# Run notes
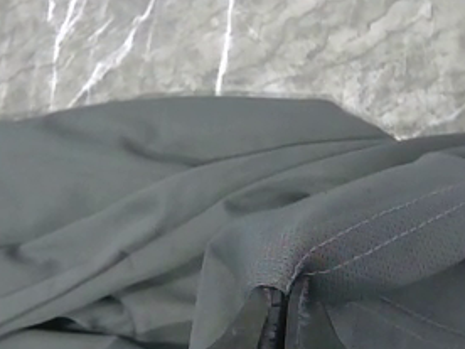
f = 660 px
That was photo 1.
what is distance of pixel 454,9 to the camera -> 277 millimetres
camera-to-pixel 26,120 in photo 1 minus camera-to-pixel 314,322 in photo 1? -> 270 millimetres
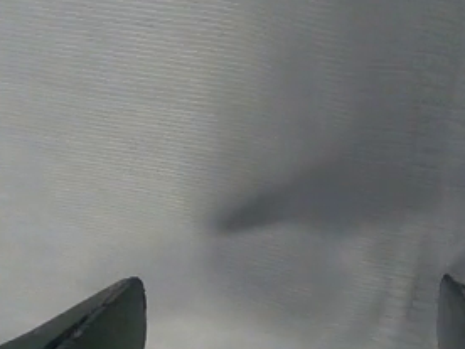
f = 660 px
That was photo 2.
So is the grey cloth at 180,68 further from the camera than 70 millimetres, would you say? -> yep
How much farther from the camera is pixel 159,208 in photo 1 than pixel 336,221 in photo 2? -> 171 millimetres
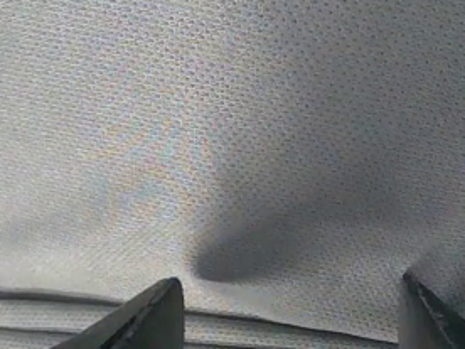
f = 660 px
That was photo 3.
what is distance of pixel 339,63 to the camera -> 114 millimetres
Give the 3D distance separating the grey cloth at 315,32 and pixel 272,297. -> 66 millimetres
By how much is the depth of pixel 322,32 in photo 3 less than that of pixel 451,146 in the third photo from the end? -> 150 millimetres
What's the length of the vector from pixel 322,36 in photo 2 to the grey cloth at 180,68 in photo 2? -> 33 millimetres
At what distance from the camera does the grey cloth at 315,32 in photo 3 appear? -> 112 millimetres
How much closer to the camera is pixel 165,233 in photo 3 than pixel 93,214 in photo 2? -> 33 millimetres
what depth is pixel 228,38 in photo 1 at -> 330 millimetres
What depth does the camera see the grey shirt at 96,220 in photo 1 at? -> 354 millimetres
